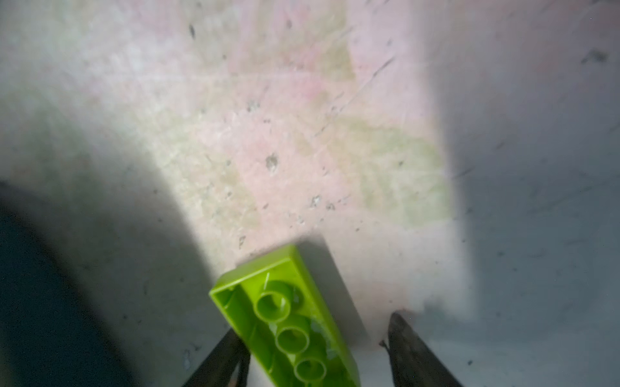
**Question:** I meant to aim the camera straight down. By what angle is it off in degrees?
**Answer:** 17

